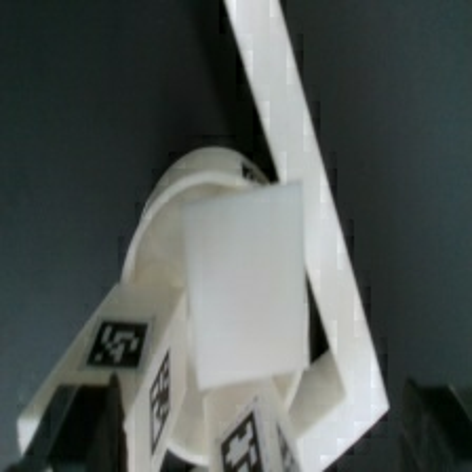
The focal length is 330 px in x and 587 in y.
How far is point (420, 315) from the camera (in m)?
0.217
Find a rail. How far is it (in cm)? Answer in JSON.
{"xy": [285, 106], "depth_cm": 15.6}
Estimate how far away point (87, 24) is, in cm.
17.2
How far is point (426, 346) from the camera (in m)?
0.222
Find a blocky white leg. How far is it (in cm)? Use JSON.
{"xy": [237, 296], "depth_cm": 9.6}
